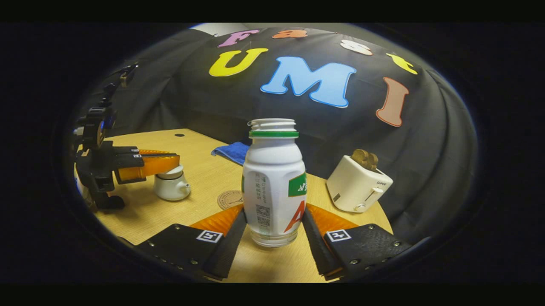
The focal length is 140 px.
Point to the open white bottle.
273,182
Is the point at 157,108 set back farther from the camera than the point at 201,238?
Yes.
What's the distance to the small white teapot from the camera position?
19.1 centimetres.
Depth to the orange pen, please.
I can't see the orange pen here.
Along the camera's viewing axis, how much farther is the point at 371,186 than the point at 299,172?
17.6 centimetres.
